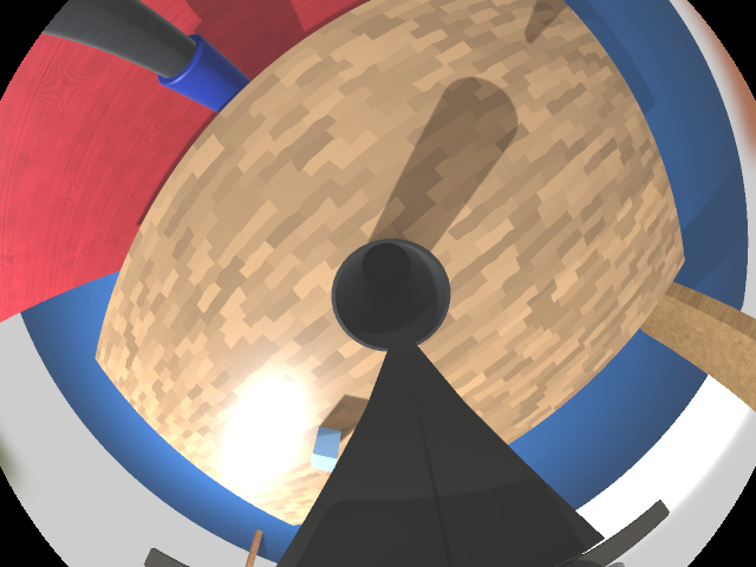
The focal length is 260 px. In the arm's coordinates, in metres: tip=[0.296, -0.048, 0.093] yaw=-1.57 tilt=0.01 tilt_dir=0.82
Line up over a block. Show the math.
Block: at (326, 449)
Going straight down, the gripper lands at: (386, 267)
Offset right in the picture ≈ -0.088 m
Offset up in the picture ≈ -0.258 m
Picture right, in the arm's axes = (cos(yaw), sin(yaw)) = (cos(-1.57), sin(-1.57)) = (0.001, -1.000)
Picture up, in the arm's axes = (-sin(yaw), cos(yaw)) = (1.000, 0.001)
Move = offset right × picture right + offset up × picture up = -0.088 × (0.001, -1.000) + (-0.258) × (1.000, 0.001) = (-0.258, 0.088) m
Target = tip + move = (0.296, -0.048) + (-0.258, 0.088) = (0.038, 0.040) m
Distance to move = √((-0.258)² + 0.088²) = 0.273 m
Lined up to begin with (within 0.02 m)? 0.273 ≥ 0.02, so no
